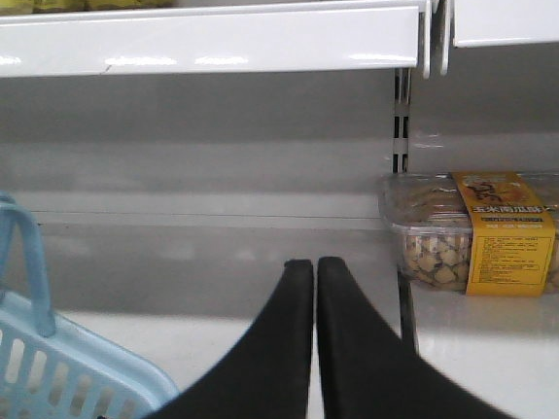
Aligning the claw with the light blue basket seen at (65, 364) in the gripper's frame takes 15cm to the left and 14cm down.
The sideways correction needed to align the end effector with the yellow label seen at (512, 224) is 19cm to the right.
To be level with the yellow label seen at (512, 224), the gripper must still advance 31cm.
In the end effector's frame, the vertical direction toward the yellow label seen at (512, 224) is down.
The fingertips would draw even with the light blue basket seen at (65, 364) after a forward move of 13cm.
